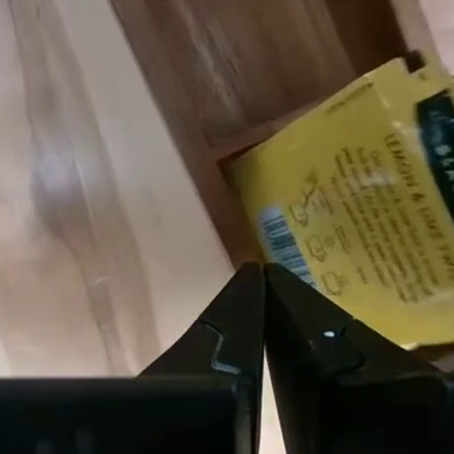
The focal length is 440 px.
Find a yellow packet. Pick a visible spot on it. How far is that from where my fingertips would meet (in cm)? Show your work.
Where the fingertips would meet: at (271, 286), depth ≈ 10.9 cm
Yellow packet: at (348, 211), depth ≈ 12.2 cm
Ahead = object depth - fingertip depth = 12.2 - 10.9 = 1.3 cm
Right of the fingertips ≈ 2.3 cm
Down from the fingertips ≈ -1.8 cm
Total distance = √(ahead² + right² + down²) = √(1.3² + 2.3² + (-1.8)²) = 3.2 cm
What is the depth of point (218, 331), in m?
0.070
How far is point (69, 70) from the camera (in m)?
0.160
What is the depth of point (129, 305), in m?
0.172
